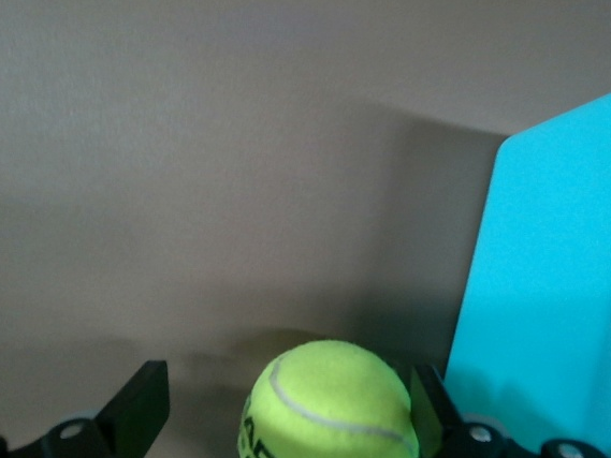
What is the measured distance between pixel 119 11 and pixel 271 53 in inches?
2.46

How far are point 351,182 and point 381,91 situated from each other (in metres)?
0.044

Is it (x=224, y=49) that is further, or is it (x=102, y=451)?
(x=224, y=49)

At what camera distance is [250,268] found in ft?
0.591

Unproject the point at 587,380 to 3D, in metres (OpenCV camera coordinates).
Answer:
(0.080, 0.043, 0.114)

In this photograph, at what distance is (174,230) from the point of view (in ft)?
0.573

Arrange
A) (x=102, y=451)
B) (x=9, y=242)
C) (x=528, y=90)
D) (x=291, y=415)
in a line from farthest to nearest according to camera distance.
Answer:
(x=528, y=90), (x=9, y=242), (x=291, y=415), (x=102, y=451)

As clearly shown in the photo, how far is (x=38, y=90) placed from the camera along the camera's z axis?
0.165m

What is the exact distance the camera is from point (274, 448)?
0.131 meters

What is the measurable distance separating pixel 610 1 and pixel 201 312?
25.3 cm

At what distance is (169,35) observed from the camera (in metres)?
0.171

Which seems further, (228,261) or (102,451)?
(228,261)

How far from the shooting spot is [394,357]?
0.633ft

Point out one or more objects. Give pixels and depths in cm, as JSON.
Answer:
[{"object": "blue bin", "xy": [559, 286], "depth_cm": 13.4}, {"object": "tennis ball", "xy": [331, 408], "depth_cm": 13.2}]

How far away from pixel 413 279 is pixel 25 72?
0.601 feet

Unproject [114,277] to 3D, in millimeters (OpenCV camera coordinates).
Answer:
(-78, 20, 172)

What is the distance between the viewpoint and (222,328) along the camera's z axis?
0.589 feet

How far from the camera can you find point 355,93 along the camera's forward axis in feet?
0.606
